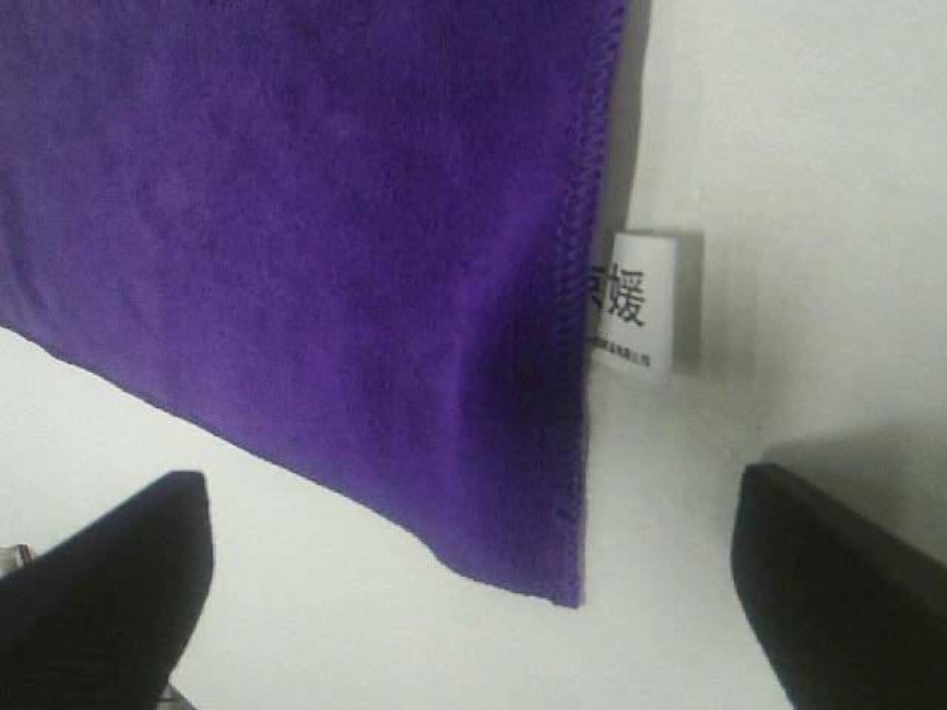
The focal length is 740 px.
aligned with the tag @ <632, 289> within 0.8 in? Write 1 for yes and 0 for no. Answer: 0
